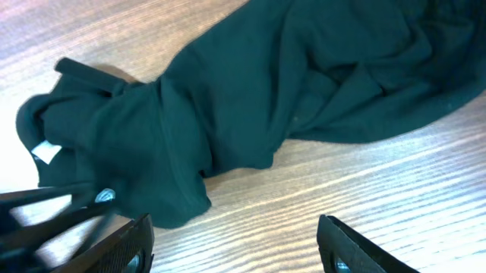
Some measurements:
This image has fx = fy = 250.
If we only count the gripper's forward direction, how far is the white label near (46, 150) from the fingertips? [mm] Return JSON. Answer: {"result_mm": 154}
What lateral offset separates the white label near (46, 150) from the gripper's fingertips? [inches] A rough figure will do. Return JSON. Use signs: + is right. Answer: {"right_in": -8}
